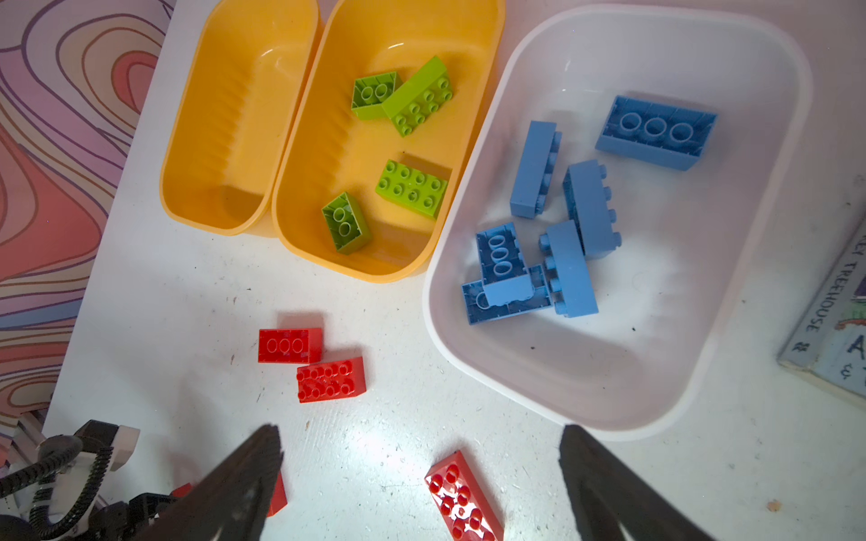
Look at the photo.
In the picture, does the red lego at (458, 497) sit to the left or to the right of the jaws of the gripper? right
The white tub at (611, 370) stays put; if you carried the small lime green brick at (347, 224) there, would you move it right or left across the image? right
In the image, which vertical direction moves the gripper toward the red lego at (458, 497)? down
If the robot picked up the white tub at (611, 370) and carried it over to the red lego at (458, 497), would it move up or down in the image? down
